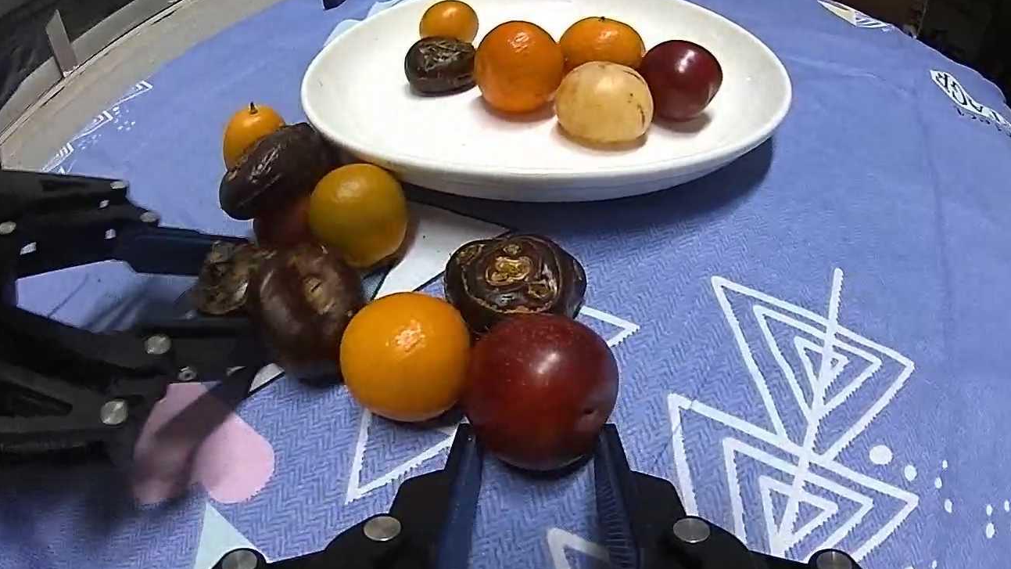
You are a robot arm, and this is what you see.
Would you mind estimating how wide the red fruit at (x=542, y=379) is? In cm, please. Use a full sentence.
The physical width of the red fruit at (x=542, y=379) comes out to 3.6 centimetres.
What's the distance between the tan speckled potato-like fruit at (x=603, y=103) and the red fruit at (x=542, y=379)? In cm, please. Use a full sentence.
The distance separating the tan speckled potato-like fruit at (x=603, y=103) and the red fruit at (x=542, y=379) is roughly 13.1 centimetres.
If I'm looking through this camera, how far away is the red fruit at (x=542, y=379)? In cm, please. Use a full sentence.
The red fruit at (x=542, y=379) lies at roughly 10.4 centimetres from the camera.
